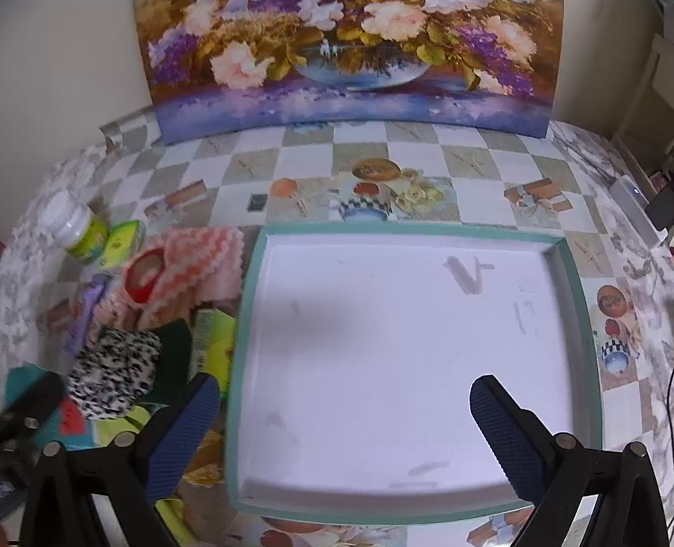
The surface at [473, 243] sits ten inches from the camera.
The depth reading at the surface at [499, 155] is thirteen inches.
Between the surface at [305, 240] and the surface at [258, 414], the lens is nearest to the surface at [258, 414].
